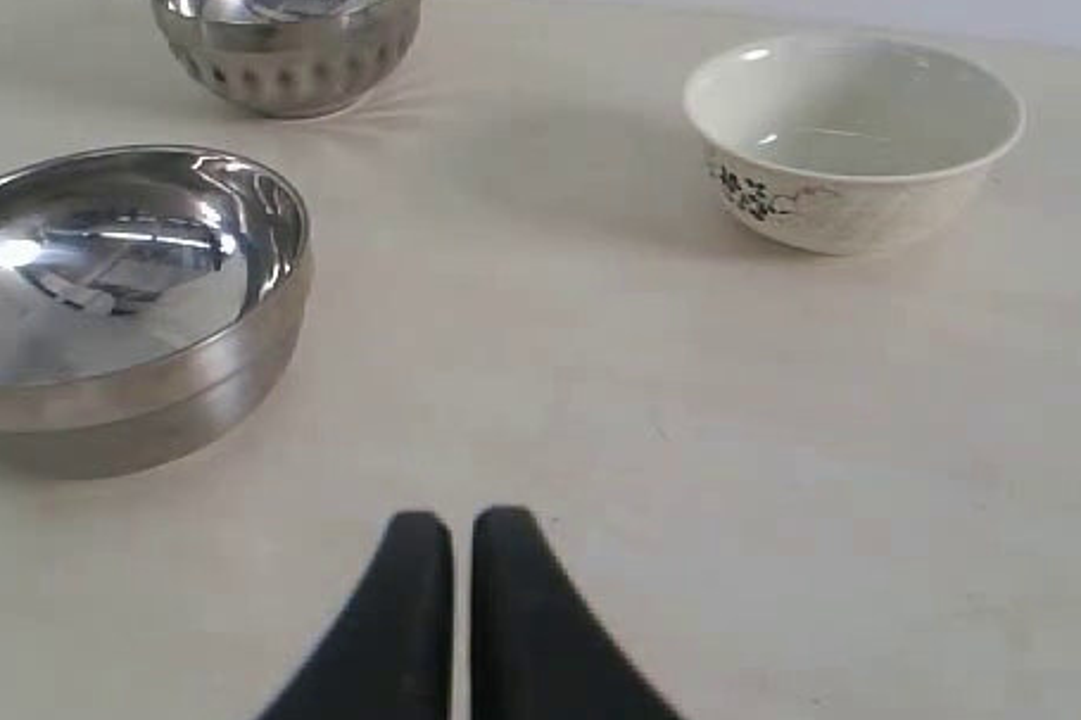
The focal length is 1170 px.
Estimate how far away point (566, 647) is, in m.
0.088
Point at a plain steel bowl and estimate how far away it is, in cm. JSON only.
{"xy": [89, 314], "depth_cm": 42.3}
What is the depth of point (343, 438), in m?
0.395
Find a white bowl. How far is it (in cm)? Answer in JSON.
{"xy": [849, 143], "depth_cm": 51.5}
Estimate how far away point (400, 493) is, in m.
0.372
